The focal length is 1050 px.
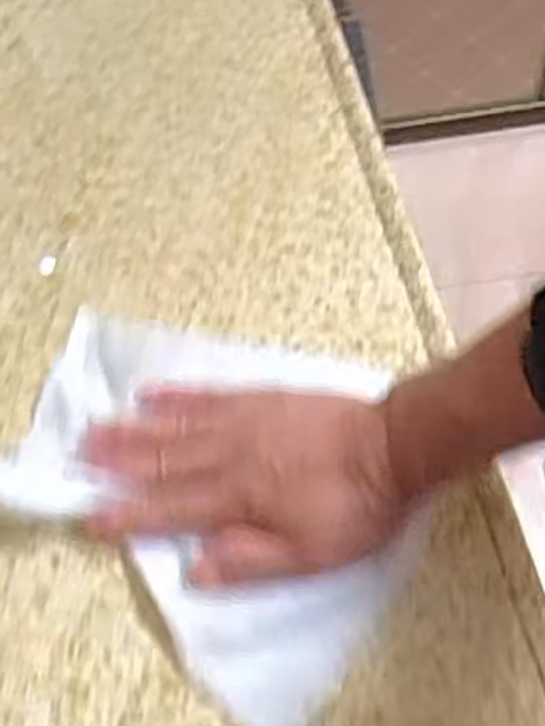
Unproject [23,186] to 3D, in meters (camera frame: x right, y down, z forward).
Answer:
(-0.157, -0.110, 0.646)

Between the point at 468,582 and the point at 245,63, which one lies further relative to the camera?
the point at 245,63

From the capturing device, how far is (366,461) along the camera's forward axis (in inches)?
20.21

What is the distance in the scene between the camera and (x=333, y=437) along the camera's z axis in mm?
529

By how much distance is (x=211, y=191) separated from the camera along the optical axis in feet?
2.135

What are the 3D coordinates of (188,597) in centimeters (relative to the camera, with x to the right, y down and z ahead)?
(-4.0, 10.9, 51.7)

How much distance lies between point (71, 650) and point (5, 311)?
0.194m

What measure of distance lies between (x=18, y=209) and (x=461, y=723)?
375 mm

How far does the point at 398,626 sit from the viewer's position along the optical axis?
51.6 centimetres

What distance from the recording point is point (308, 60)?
2.307ft

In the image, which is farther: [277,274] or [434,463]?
[277,274]

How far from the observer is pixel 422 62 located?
1.459m

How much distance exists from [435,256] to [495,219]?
0.109 meters

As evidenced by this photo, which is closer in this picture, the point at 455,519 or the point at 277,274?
the point at 455,519

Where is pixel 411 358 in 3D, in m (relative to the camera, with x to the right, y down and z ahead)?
(0.076, -0.004, 0.591)

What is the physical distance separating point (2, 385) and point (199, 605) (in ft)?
0.530

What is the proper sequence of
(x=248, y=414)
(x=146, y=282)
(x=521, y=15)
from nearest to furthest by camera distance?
(x=248, y=414), (x=146, y=282), (x=521, y=15)

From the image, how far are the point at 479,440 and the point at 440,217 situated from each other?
1.101m

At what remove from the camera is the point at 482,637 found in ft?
1.710

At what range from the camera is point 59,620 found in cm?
52.4

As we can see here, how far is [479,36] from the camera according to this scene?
56.93 inches

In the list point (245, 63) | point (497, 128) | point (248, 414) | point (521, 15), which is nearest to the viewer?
point (248, 414)

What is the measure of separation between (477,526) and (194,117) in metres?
0.313
